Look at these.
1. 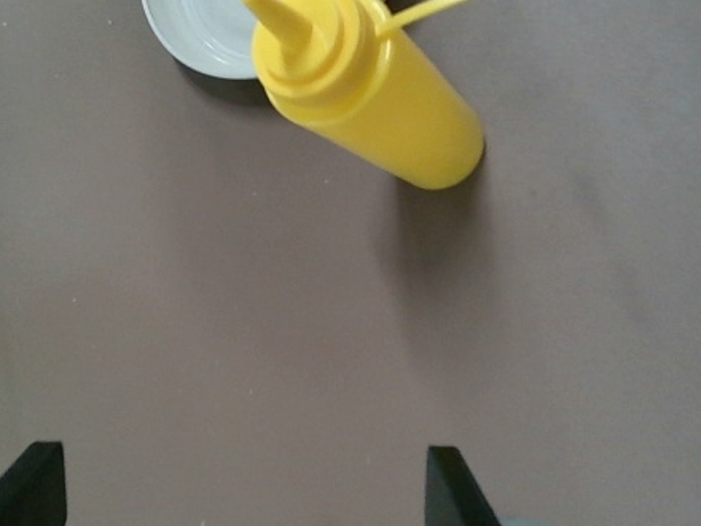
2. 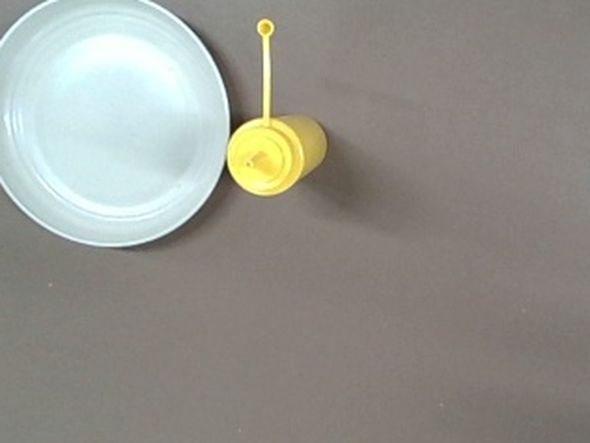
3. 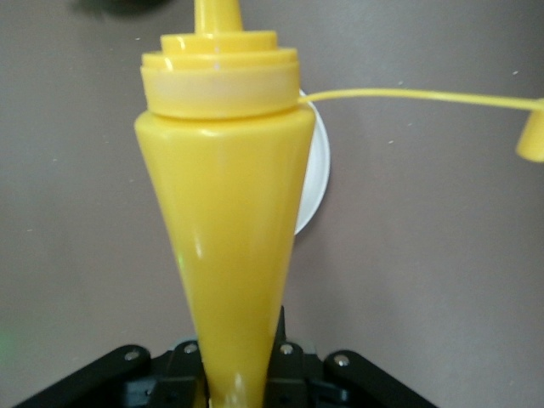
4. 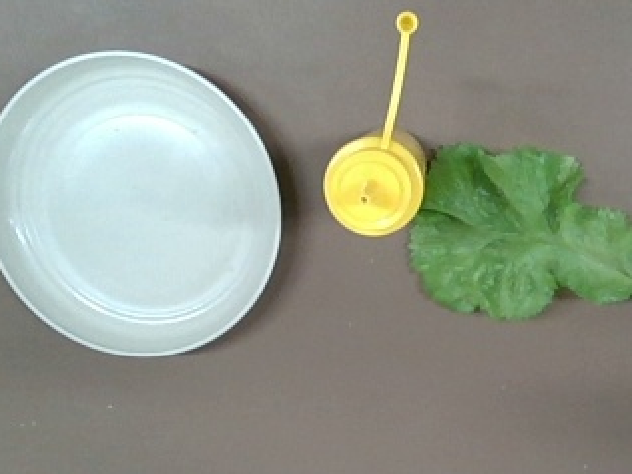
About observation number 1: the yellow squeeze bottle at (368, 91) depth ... 19.2 cm
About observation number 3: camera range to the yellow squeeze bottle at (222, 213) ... 7.3 cm
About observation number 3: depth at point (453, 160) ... 31.6 cm
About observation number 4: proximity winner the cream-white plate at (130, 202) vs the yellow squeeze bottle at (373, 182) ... The yellow squeeze bottle
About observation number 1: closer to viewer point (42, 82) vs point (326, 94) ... Point (326, 94)
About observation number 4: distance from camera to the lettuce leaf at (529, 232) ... 48.9 cm
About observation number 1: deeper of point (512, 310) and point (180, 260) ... Point (180, 260)
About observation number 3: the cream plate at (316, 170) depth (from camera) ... 32.9 cm
